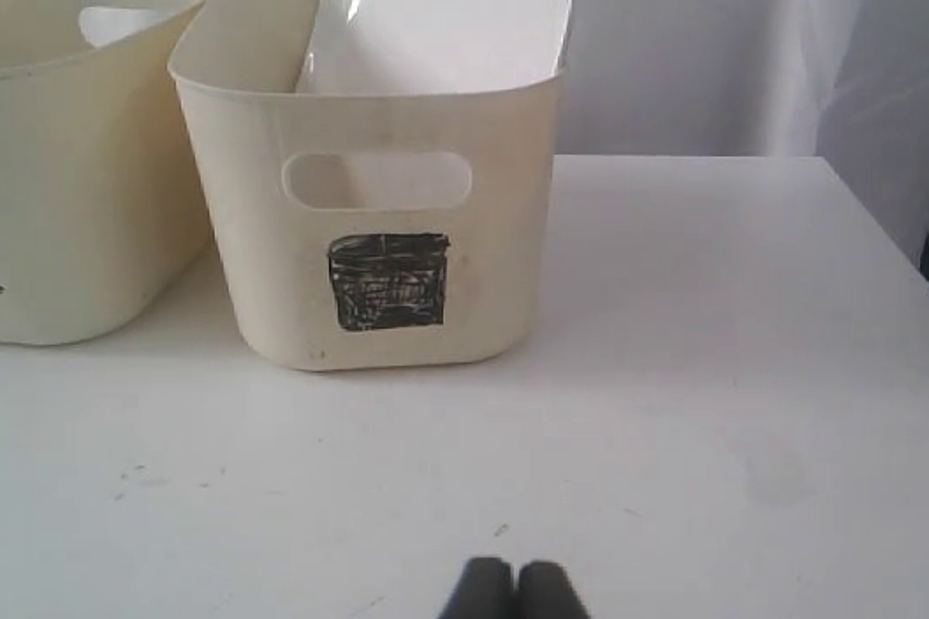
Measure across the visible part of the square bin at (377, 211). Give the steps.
True size ≈ 15.1 cm
Edge pixels: (203, 185), (549, 185)
Apparent size = 549 - 203 = 346 px
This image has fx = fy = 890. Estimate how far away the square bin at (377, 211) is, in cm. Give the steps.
Depth = focal length · true size / apparent size = 890 · 15.1 / 346 = 38.8 cm
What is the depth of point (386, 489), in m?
0.373
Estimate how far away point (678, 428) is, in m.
0.410
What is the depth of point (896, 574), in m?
0.336
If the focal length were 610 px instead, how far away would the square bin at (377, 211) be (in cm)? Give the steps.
Depth = focal length · true size / apparent size = 610 · 15.1 / 346 = 26.6 cm
